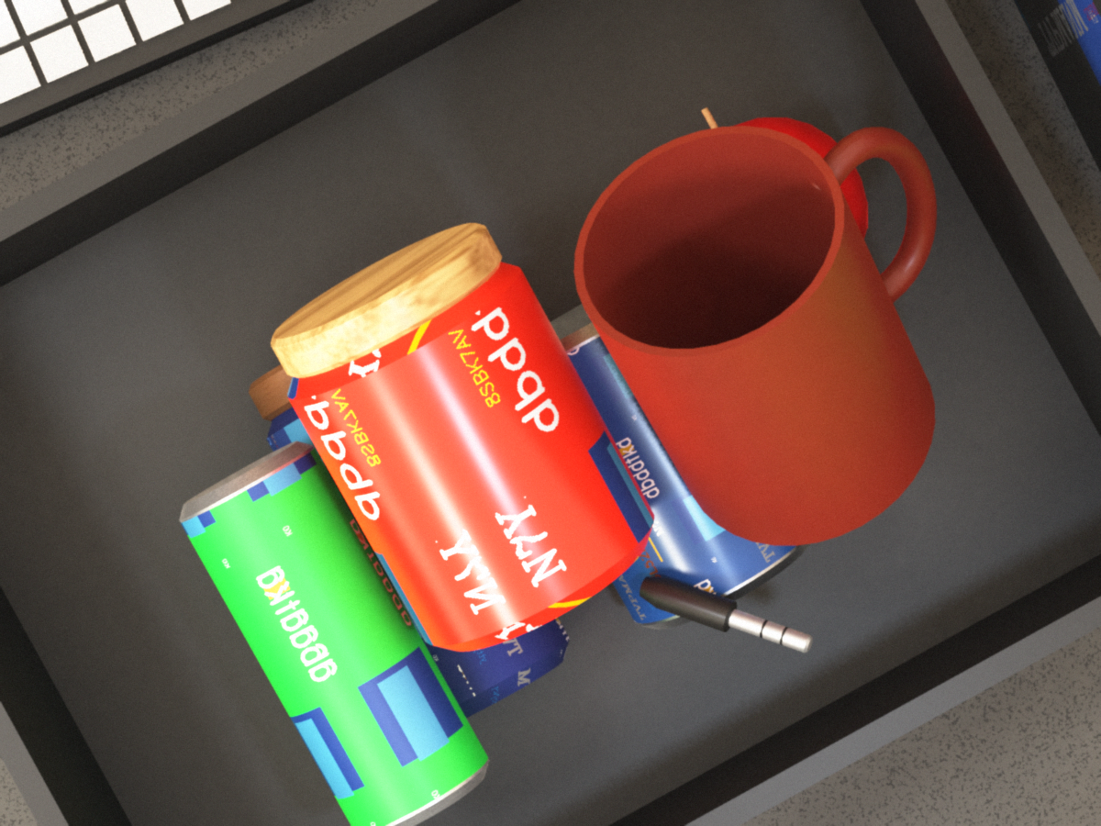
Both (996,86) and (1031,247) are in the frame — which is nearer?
(1031,247)

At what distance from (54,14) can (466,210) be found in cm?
16.7

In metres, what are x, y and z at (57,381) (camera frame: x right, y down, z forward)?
(-0.182, -0.012, 1.278)

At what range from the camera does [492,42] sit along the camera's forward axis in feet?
4.20

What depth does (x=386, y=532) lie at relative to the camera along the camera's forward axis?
1144 mm

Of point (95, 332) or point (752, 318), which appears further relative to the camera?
point (95, 332)

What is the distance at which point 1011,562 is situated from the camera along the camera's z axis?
4.192 ft

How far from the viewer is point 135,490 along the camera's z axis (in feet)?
4.19

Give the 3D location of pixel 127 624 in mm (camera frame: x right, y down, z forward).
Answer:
(-156, 78, 1277)

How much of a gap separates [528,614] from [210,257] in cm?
22.3

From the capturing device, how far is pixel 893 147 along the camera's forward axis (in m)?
1.12

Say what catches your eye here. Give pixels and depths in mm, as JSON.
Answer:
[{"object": "jar", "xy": [463, 440], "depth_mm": 1122}, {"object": "mug", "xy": [789, 386], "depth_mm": 1084}]

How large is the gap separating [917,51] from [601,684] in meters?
0.26

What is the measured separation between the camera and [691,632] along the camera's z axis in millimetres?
1277

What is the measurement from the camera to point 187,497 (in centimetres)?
127.8

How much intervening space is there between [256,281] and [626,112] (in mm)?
150

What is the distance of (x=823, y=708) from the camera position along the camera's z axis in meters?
1.27
